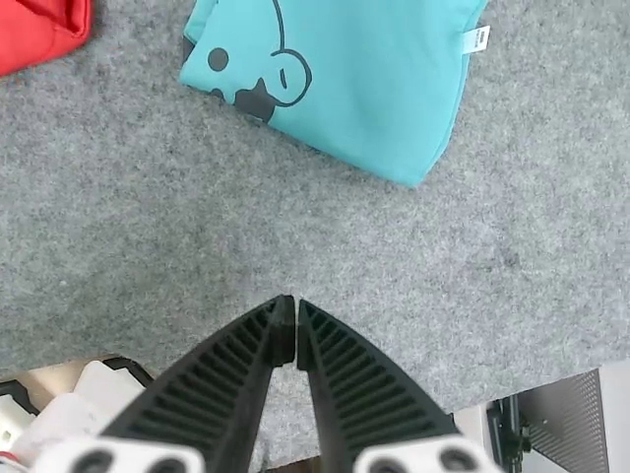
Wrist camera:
### Check whether the point at 329,224 lies at a greater depth than the point at 609,28. Return JSON.
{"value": false}

### What's the straight distance from the point at 139,427 over to the point at 199,101? Measure in centimeters. No need to be exact. Return JSON.
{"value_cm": 20}

### Guess how far the point at 603,164 is from the lens. Measure in centimeters. No need to be exact. Return JSON.
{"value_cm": 33}

### Estimate the camera's range to the point at 414,397. Measure in centimeters. No need to be exact. Return JSON.
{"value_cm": 9}

